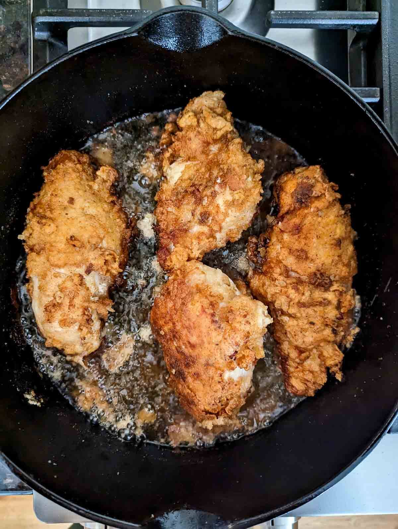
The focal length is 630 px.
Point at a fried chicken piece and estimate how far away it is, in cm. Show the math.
Location: (307, 278)
Opposite edges: (304, 169), (310, 394)
Size in pixels = √((310 − 304)² + (394 − 169)²) = 225 px
Physical size ≈ 14.5 cm
Depth = focal length × physical size / size in pixels = 630 × 14.5 / 225 = 40.6 cm
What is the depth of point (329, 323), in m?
0.407
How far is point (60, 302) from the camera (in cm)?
40.3
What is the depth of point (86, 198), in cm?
41.0
